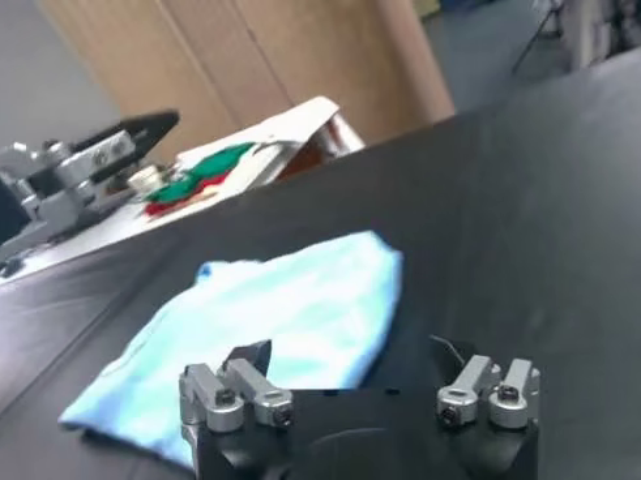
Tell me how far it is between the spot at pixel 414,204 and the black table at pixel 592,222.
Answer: The distance is about 18.9 cm.
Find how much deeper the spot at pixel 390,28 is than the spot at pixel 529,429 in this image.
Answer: 122.9 cm, approximately.
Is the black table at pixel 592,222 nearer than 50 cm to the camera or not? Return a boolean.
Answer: True
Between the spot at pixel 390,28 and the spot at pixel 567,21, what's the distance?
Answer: About 117.4 cm, straight-line.
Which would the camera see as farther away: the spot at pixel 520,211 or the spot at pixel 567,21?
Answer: I think the spot at pixel 567,21.
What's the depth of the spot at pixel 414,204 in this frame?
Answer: About 47.3 cm from the camera.
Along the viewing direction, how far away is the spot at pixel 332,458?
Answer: 13.8 cm from the camera.
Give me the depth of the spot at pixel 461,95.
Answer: Somewhere near 341.7 cm.
